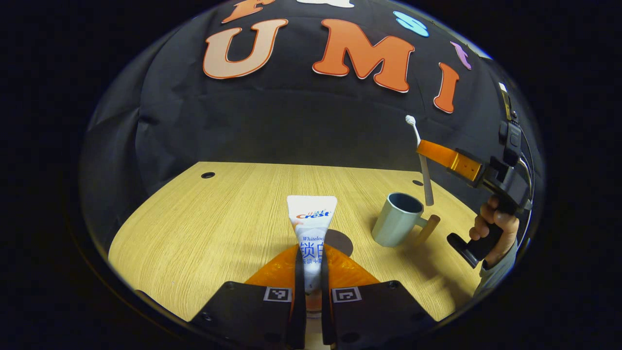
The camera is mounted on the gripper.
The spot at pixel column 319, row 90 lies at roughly 415 millimetres from the camera.
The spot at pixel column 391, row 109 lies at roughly 471 millimetres from the camera.
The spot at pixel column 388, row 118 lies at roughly 495 millimetres from the camera.
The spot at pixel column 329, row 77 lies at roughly 387 millimetres from the camera.
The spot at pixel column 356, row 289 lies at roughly 61 millimetres from the camera.
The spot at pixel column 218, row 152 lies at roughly 510 millimetres from the camera.
